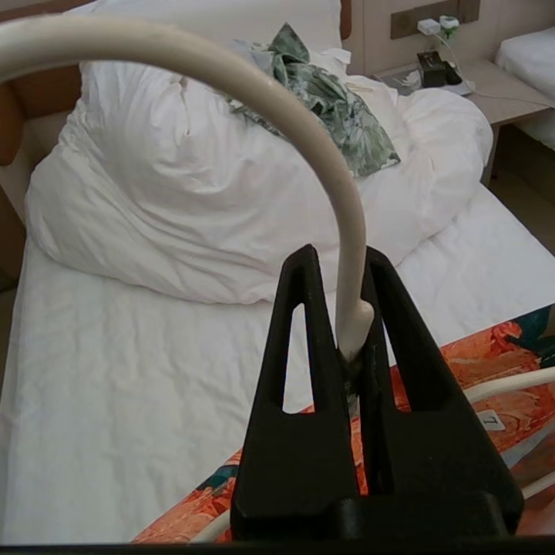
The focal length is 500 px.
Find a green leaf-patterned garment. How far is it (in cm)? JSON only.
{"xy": [336, 107], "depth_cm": 98.2}
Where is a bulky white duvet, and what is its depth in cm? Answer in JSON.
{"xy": [183, 193], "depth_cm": 96.4}
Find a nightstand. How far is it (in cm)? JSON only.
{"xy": [491, 85], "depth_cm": 186.8}
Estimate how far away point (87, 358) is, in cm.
102.4
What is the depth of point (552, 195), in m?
2.060
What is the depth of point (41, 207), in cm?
117.8
